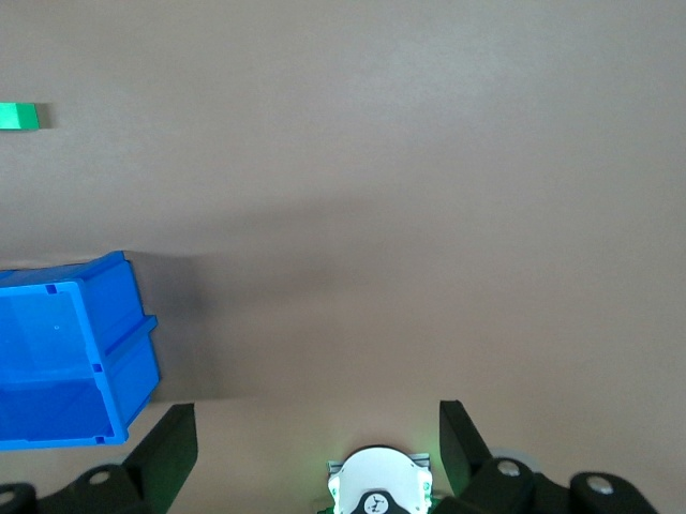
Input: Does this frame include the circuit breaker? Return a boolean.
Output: False
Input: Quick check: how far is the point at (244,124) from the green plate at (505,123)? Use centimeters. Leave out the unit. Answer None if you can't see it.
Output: None
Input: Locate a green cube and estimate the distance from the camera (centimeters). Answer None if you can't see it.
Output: (18,116), 57.7cm
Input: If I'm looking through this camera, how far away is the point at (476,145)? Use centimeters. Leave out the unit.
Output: 58.2
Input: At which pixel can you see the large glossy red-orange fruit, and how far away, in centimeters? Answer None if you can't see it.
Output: None
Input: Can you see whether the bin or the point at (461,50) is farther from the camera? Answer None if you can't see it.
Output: bin
